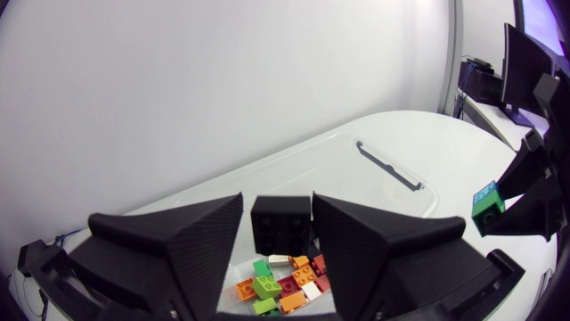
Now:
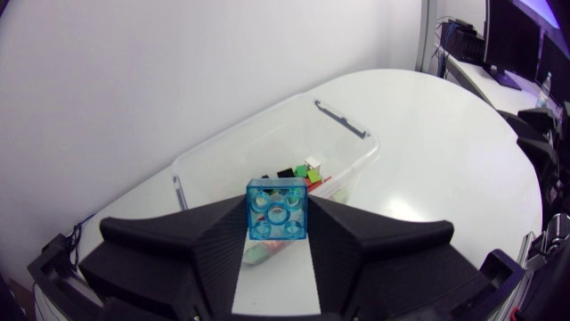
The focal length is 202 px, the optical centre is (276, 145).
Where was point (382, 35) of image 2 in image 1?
[405, 75]
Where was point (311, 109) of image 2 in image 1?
[351, 151]
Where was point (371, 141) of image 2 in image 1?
[429, 195]
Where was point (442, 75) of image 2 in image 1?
[458, 117]
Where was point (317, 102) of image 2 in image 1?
[359, 143]
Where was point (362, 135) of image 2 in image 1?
[416, 187]
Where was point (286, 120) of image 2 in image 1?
[319, 163]
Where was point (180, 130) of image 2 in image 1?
[185, 157]
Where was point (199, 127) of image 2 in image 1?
[207, 158]
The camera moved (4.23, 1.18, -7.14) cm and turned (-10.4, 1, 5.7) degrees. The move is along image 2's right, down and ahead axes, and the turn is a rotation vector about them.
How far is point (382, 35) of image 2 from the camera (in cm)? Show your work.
Same point in image 1: (405, 75)
Lens distortion: too large to triangulate
Depth ~ 79.3 cm
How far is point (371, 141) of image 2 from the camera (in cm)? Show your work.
Same point in image 1: (429, 195)
Lens distortion: too large to triangulate
Depth ~ 26.8 cm
